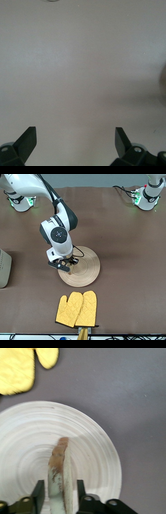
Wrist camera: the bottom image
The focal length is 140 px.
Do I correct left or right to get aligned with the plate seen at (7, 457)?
left

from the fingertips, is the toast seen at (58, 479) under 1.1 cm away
no

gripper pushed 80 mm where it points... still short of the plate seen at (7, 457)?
yes

